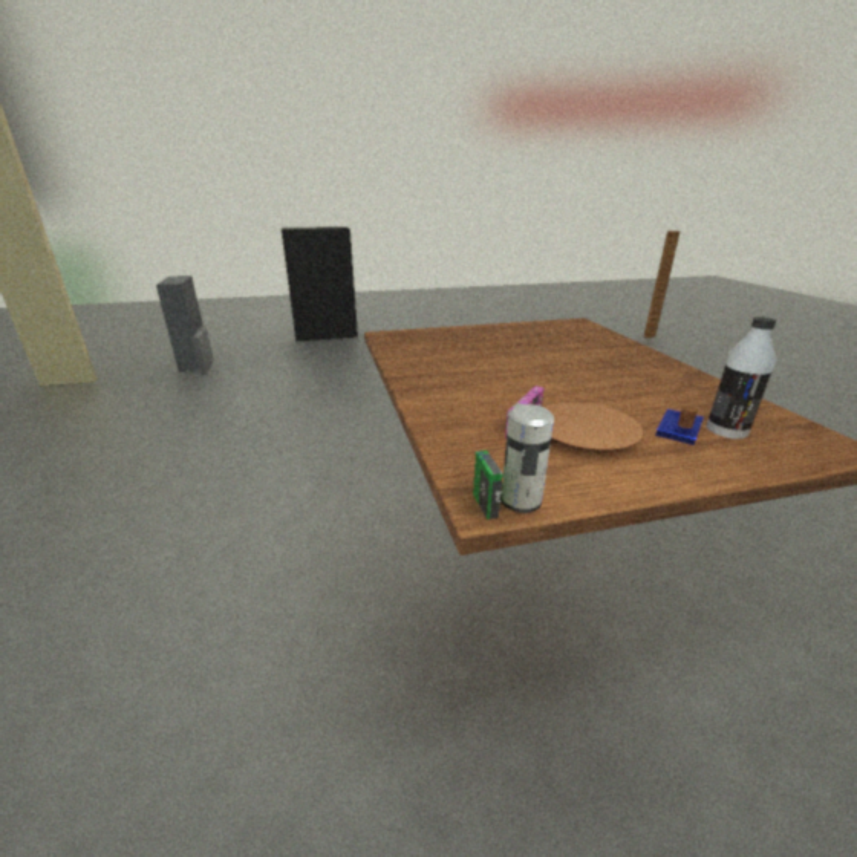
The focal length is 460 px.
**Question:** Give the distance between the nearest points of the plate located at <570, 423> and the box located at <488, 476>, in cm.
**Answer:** About 17.2 centimeters

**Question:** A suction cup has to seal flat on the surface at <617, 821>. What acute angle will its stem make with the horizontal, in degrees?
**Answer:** About 90°

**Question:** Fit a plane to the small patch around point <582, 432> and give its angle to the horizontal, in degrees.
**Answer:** About 0°

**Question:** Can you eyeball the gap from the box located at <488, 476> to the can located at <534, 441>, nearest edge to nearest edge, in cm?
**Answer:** About 1.4 centimeters

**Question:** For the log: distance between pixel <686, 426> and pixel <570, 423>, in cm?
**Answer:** About 18.9 centimeters

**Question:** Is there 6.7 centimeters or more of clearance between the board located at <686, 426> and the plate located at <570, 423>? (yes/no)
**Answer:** No

